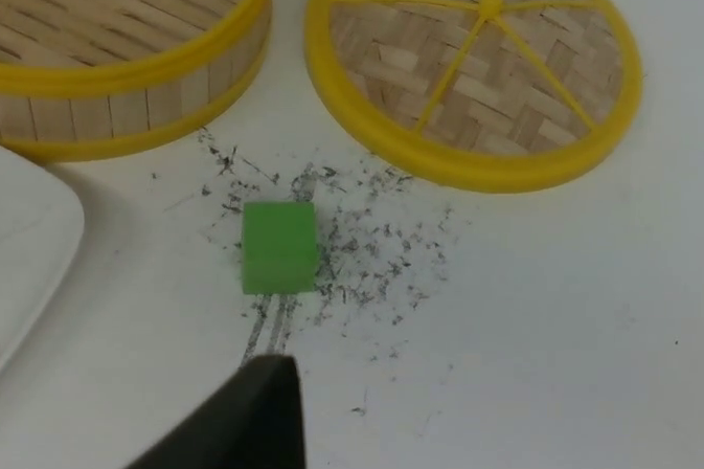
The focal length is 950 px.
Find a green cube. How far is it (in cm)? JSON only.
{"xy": [279, 235], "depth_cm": 46.7}
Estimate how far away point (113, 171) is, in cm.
50.6
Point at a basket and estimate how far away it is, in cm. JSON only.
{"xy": [84, 49], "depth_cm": 51.1}
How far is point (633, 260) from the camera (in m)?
0.550
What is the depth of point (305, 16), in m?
0.584
